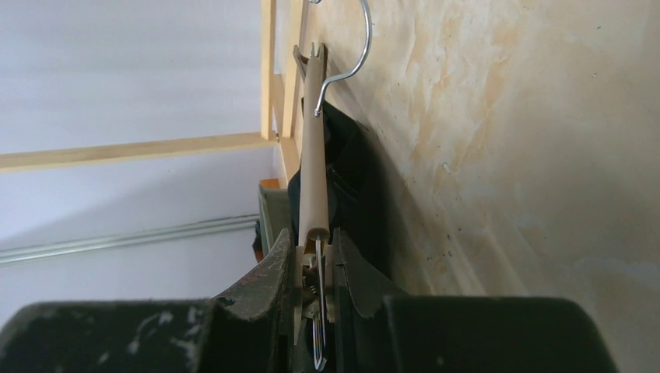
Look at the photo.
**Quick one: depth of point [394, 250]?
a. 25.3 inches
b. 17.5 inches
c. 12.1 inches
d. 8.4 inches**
d.

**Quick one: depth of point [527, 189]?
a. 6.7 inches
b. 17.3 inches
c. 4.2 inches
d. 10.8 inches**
c.

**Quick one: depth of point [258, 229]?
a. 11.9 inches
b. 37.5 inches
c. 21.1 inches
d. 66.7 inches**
b.

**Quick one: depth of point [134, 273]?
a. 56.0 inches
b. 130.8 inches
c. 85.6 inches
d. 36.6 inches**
d.

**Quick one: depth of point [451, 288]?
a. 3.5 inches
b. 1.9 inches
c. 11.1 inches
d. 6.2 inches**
d.

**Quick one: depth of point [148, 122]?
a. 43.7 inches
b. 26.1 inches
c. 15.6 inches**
b.

